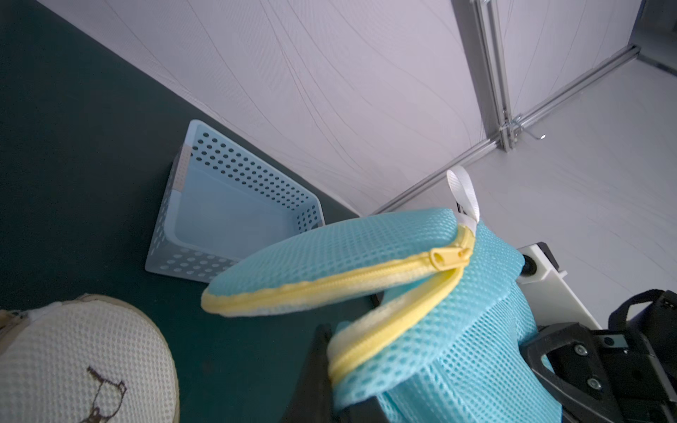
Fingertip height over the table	25.4 cm
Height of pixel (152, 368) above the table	3.3 cm
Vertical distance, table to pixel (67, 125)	0.0 cm
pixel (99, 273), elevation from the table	0.0 cm
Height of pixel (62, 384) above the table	7.0 cm
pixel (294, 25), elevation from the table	25.2 cm
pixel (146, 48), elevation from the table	3.0 cm
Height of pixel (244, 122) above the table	2.0 cm
